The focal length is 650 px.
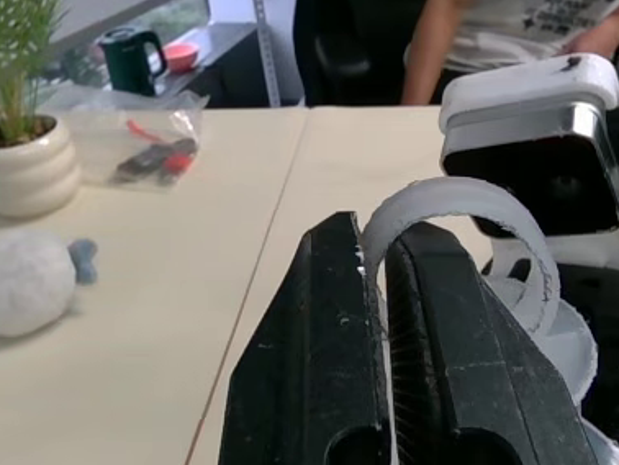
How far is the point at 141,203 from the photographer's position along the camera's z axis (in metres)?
0.612

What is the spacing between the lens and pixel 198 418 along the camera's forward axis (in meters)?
0.400

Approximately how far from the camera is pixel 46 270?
0.452 meters

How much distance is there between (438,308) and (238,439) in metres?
0.026

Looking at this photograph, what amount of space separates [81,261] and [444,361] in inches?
17.48

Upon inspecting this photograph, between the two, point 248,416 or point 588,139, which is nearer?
point 248,416

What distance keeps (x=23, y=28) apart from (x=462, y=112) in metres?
0.488

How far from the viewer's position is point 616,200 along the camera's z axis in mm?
162

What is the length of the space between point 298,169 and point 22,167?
0.257m

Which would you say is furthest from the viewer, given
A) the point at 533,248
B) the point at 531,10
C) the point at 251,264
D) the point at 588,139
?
the point at 531,10

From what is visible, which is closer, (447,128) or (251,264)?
(447,128)

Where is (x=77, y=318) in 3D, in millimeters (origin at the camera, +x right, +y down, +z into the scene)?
(-170, 63, 480)

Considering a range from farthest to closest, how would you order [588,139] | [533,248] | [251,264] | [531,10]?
[531,10] > [251,264] > [588,139] > [533,248]

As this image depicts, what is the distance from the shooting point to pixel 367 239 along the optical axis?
92mm

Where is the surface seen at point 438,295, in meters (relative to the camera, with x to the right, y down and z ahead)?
(0.015, 0.007, 0.076)

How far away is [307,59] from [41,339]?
1055mm

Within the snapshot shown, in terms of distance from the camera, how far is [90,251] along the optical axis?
479 mm

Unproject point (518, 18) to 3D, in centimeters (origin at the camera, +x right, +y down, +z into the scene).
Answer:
(37.1, -38.1, 112.6)

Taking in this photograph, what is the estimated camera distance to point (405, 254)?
8.4 cm

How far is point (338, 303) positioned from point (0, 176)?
22.55 inches

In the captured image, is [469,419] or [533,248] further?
[533,248]

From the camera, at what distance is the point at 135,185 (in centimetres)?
63.5

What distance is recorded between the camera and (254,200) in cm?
60.7
